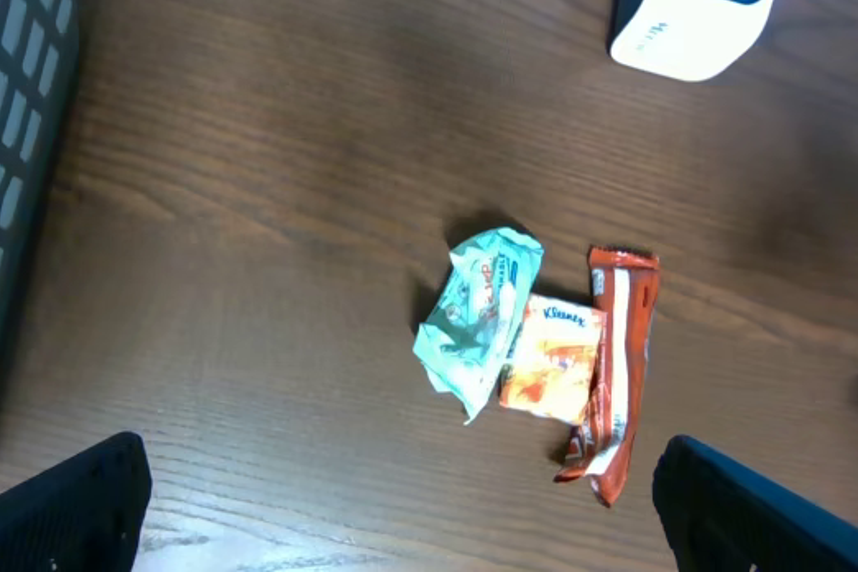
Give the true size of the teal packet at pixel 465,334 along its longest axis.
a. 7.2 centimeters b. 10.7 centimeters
b. 10.7 centimeters
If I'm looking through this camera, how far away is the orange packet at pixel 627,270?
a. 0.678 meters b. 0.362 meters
b. 0.362 meters
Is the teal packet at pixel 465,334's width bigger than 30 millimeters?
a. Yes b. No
a. Yes
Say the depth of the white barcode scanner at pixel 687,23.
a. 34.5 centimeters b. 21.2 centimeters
a. 34.5 centimeters
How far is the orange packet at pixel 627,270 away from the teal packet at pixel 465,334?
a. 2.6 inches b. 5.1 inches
b. 5.1 inches
